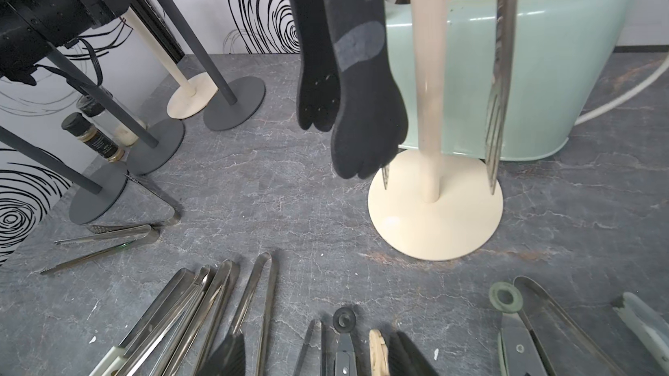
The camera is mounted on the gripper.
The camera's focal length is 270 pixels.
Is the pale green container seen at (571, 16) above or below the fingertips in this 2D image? above
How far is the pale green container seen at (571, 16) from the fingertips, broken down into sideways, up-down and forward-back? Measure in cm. 16.8 centimeters to the right, 10.4 centimeters up and 14.9 centimeters forward
